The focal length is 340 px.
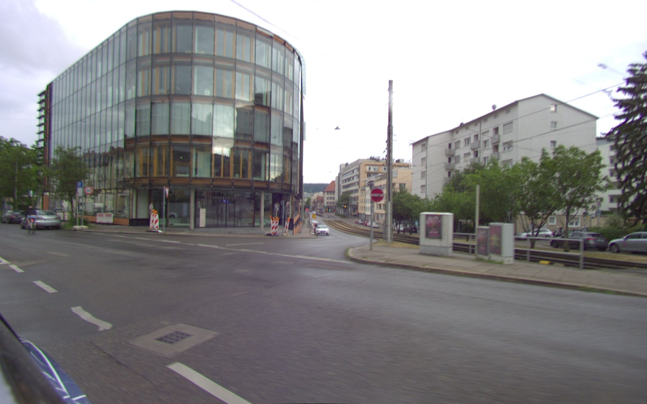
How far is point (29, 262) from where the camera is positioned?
9.76 m

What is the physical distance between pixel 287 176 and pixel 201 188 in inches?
332

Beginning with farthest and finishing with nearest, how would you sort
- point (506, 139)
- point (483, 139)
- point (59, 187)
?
1. point (483, 139)
2. point (506, 139)
3. point (59, 187)

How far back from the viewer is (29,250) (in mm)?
13223

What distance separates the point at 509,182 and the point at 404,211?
78.7 ft

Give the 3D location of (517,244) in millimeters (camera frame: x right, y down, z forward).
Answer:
(6213, 1338, 10483)

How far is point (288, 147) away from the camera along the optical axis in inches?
1269

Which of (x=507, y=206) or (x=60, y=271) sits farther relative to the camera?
(x=507, y=206)

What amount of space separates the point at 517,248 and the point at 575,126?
5246 centimetres

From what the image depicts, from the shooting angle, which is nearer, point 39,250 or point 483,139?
point 39,250

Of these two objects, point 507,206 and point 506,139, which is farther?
point 506,139

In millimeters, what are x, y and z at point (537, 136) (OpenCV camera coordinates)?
(32125, -9123, 49272)

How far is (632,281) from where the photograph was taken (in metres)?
7.29

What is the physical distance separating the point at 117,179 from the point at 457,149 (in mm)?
57734

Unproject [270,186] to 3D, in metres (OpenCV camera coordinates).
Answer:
(-4.27, -1.27, 29.77)

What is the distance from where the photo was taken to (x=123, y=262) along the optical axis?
397 inches

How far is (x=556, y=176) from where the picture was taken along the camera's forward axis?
22.3m

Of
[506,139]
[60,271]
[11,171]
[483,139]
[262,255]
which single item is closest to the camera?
[60,271]

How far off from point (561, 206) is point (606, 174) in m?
3.44

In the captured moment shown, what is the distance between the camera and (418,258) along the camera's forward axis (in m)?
10.7

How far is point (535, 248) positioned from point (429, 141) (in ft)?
189

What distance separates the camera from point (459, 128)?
6466 centimetres

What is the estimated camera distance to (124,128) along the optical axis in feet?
96.0
